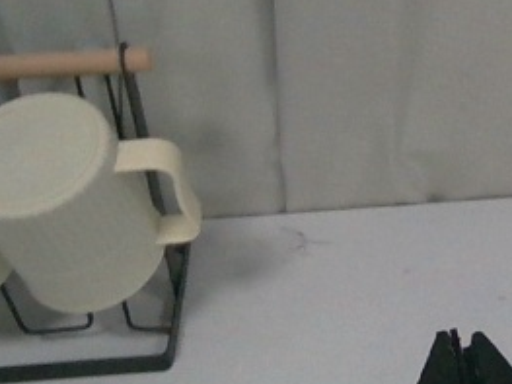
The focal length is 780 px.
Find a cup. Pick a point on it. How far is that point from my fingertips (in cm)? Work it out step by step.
Where the fingertips would meet: pixel (427, 347), depth ≈ 10.0 cm
Cup: pixel (43, 174), depth ≈ 36.0 cm
Forward = object depth - fingertip depth = 36.0 - 10.0 = 26.0 cm
Right of the fingertips ≈ -15.8 cm
Down from the fingertips ≈ -2.2 cm
Total distance = sqrt(forward^2 + right^2 + down^2) = sqrt(26.0^2 + (-15.8)^2 + (-2.2)^2) = 30.5 cm
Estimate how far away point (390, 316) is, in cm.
50.0
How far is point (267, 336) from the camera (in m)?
0.487
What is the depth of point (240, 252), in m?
0.559
